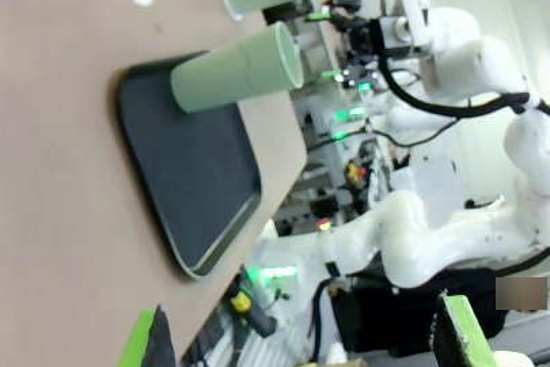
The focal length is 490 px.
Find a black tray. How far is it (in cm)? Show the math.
Pixel: (193, 159)
Edge pixels: (157, 63), (228, 245)
Apparent span = √((228 − 157)² + (245 − 63)²) = 195 px
Actual span ≈ 26.1 cm
Distance from the camera = focal length × actual span ÷ apparent span = 490 × 26.1 ÷ 195 = 65.6 cm
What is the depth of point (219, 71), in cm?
60.5
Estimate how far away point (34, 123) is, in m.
0.390
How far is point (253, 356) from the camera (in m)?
0.966
